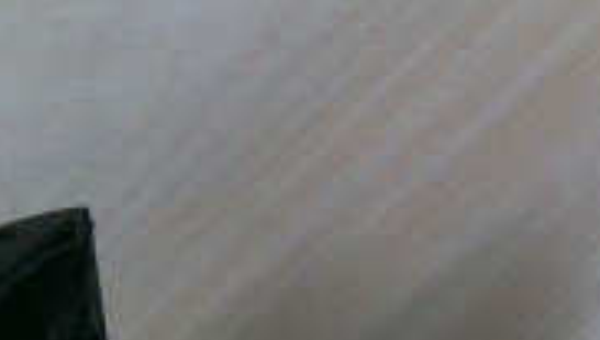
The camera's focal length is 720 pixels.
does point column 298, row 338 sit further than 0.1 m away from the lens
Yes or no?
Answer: Yes
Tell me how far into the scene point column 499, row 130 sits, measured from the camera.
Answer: Roughly 0.135 m
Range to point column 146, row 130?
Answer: Roughly 0.138 m
